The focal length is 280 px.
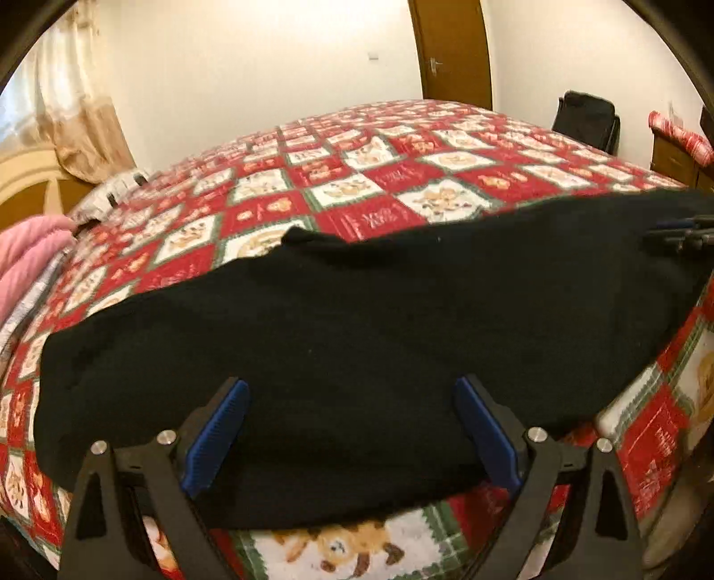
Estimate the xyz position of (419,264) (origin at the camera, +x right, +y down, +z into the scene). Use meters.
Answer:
(0.039, -0.022, 0.146)

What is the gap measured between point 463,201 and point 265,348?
217mm

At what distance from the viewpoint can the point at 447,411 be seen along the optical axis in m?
0.097

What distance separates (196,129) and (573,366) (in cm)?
234.2

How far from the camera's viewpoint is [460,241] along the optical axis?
5.93 inches

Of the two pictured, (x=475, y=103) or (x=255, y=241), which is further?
(x=475, y=103)

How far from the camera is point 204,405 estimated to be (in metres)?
0.107

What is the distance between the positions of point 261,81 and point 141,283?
2.144 m

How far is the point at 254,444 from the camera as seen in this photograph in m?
0.095

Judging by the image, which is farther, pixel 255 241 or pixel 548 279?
pixel 255 241

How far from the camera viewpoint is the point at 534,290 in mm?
126

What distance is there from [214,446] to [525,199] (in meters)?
0.294

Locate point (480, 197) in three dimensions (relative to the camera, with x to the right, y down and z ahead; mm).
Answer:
(127, -103, 227)

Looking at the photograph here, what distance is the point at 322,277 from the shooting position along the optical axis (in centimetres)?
15.0

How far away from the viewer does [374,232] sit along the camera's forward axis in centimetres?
21.2

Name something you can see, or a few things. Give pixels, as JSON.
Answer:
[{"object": "brown door", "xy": [450, 49]}, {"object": "black chair", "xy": [587, 120]}, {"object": "pink blanket", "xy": [22, 258]}, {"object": "curved headboard", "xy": [26, 178]}]

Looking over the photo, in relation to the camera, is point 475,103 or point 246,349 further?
point 475,103

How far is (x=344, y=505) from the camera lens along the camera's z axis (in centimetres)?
8.0
